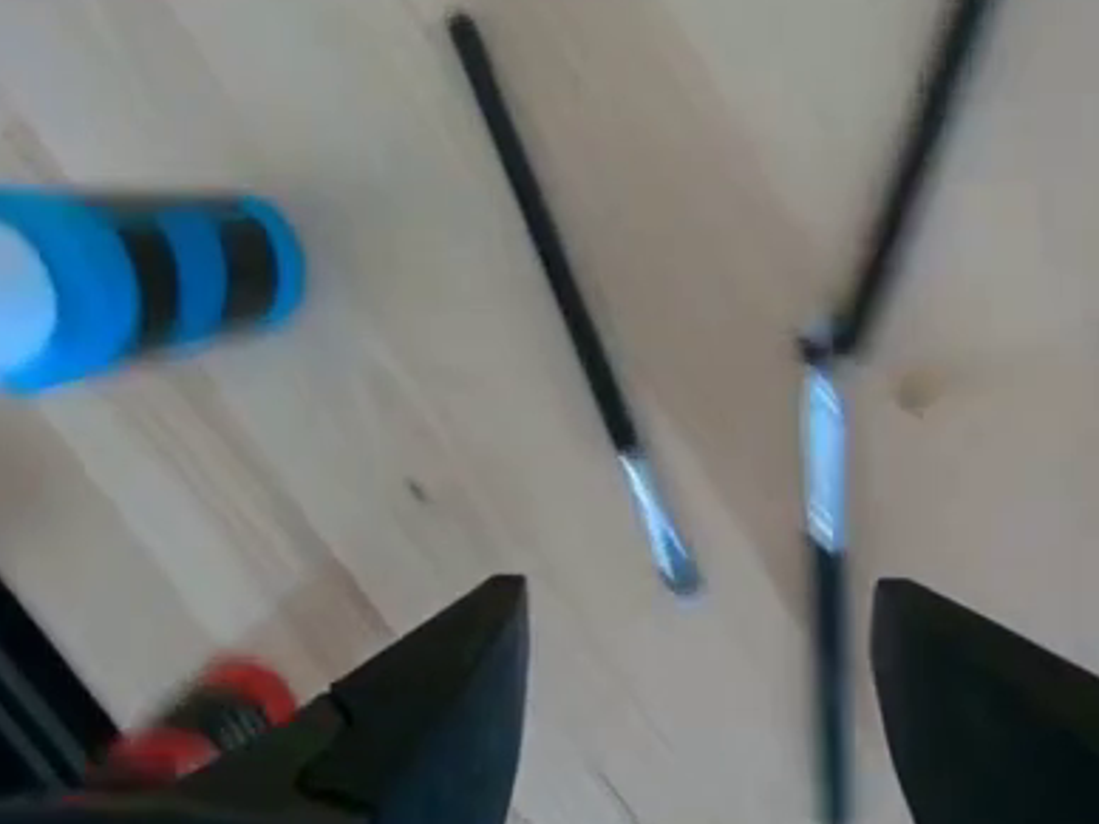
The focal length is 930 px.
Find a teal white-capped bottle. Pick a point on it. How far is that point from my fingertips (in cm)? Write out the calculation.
Where the fingertips would meet: at (713, 619), depth ≈ 10.9 cm
Teal white-capped bottle: at (1, 293), depth ≈ 13.5 cm
Forward = object depth − fingertip depth = 13.5 − 10.9 = 2.6 cm
Right of the fingertips ≈ -10.3 cm
Down from the fingertips ≈ -4.3 cm
Total distance = √(forward² + right² + down²) = √(2.6² + (-10.3)² + (-4.3)²) = 11.5 cm
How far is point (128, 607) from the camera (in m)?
0.254
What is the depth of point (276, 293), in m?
0.208
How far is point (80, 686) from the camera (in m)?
0.267
